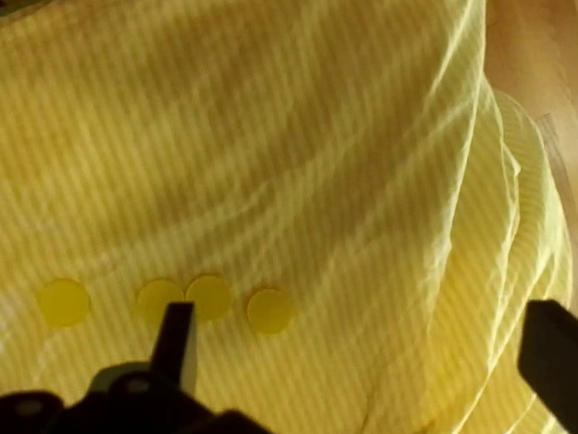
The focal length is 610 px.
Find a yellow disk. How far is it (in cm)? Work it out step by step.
Location: (63, 298)
Endpoints: (53, 280), (75, 324)
Apparent span = √((75 - 53)² + (324 - 280)²) = 49 px
True span ≈ 3.3 cm
Distance from the camera = focal length · true span / apparent span = 610 · 3.3 / 49 = 41.1 cm
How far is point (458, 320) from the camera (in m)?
0.406
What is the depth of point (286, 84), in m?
0.404
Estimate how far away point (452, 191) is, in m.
0.392
